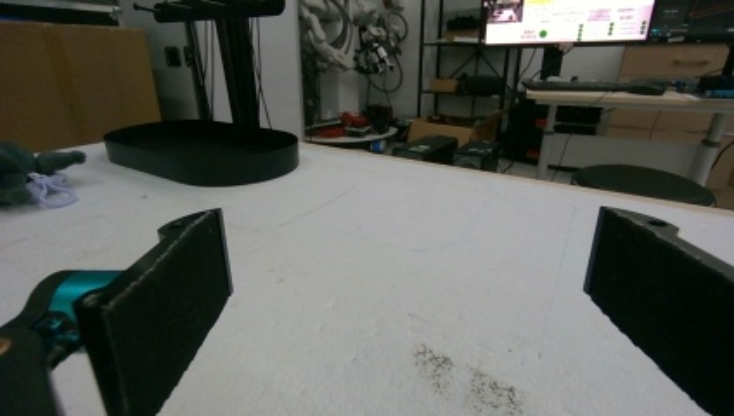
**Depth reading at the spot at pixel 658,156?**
1.80 m

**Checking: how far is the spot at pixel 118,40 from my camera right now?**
1.27 m

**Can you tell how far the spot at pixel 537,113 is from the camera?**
2.23 m

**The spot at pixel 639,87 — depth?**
1.22 m

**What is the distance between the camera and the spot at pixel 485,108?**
2.94 m

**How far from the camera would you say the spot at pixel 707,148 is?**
1.40 m

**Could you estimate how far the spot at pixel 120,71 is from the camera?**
1.29 m

